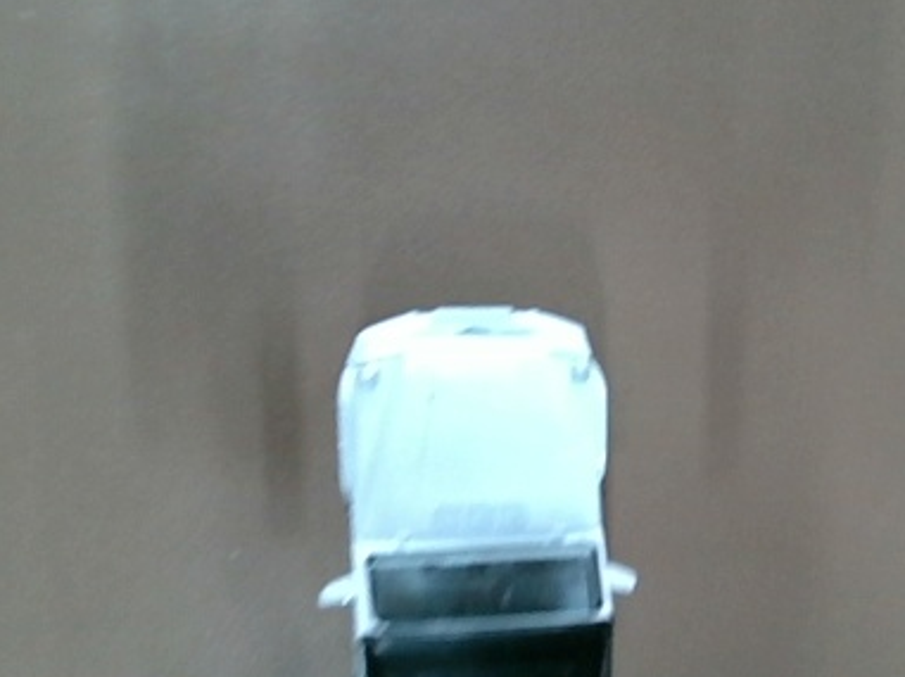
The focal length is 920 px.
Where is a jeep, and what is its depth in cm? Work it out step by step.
Location: (478, 507)
Opposite edges: (355, 618), (611, 618)
Size in pixels = 611 − 355 = 256 px
True size ≈ 4.5 cm
Distance from the camera = focal length × true size / size in pixels = 920 × 4.5 / 256 = 16.2 cm
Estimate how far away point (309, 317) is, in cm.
19.3
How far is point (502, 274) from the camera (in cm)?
19.7
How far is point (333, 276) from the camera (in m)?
0.192
